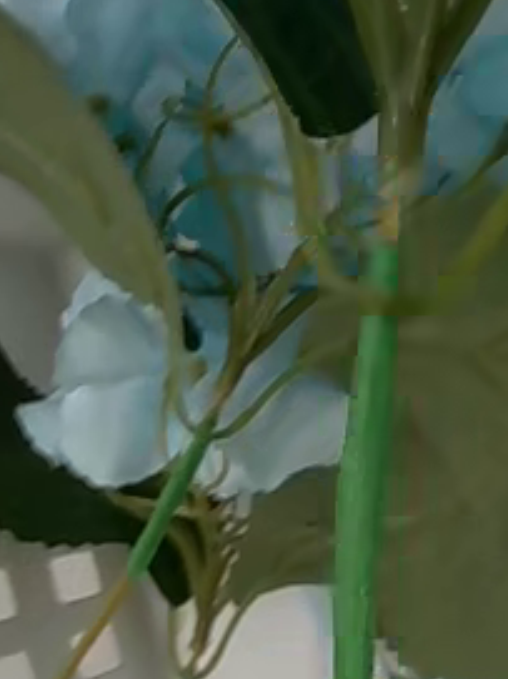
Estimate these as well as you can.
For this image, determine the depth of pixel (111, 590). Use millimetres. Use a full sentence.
Pixel (111, 590) has a depth from the camera of 329 millimetres.

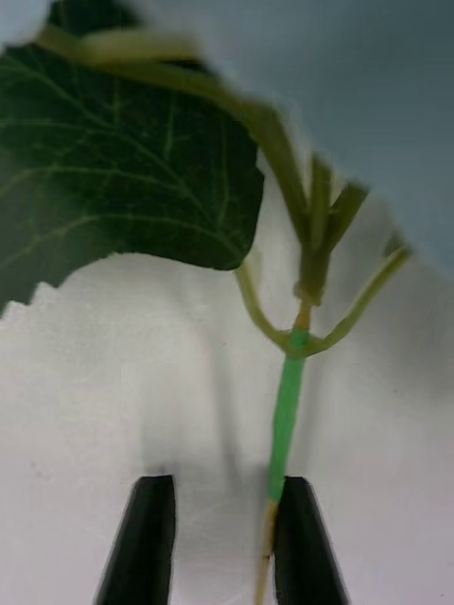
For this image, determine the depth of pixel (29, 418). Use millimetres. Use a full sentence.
Pixel (29, 418) has a depth from the camera of 103 millimetres.

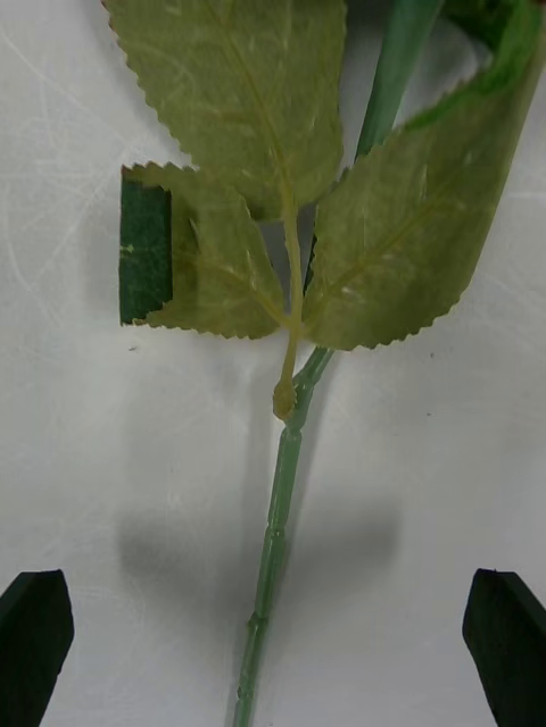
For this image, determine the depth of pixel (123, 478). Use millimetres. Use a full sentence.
Pixel (123, 478) has a depth from the camera of 124 millimetres.

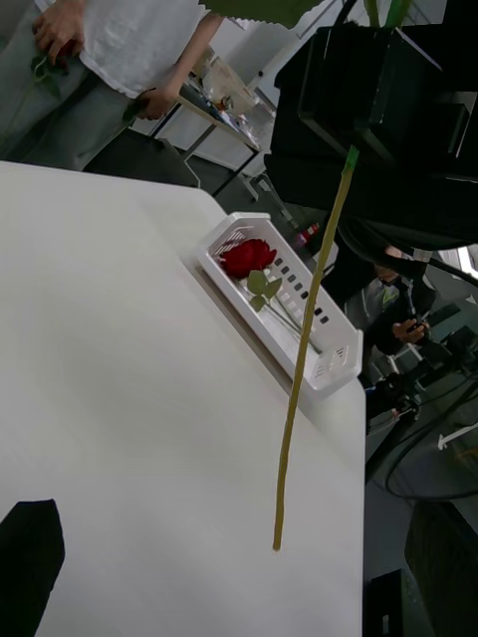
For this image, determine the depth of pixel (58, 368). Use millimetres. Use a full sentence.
Pixel (58, 368) has a depth from the camera of 364 millimetres.

